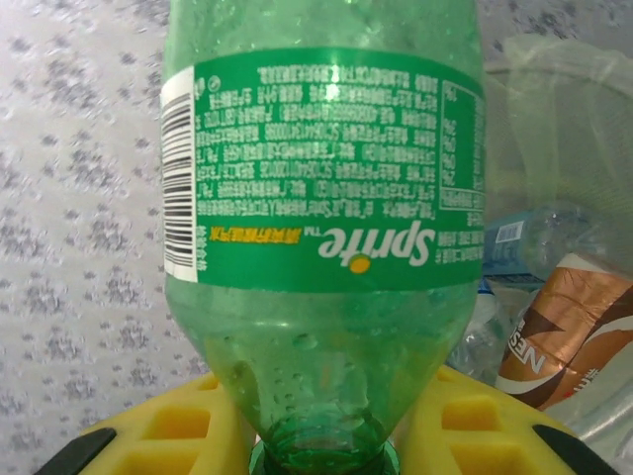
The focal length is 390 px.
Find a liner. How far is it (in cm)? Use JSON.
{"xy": [569, 109], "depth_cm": 22.7}
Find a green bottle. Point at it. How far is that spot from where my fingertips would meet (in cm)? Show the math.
Where the fingertips would meet: pixel (322, 384), depth ≈ 9.3 cm
Green bottle: pixel (322, 197), depth ≈ 5.5 cm
Forward = object depth - fingertip depth = 5.5 - 9.3 = -3.8 cm
Right of the fingertips ≈ 0.0 cm
Down from the fingertips ≈ -4.1 cm
Distance = √(forward² + right² + down²) = √((-3.8)² + 0.0² + (-4.1)²) = 5.6 cm
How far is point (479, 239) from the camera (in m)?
0.07
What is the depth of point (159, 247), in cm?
50.2
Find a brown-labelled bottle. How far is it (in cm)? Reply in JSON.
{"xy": [569, 327], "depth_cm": 22.5}
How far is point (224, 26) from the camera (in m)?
0.06
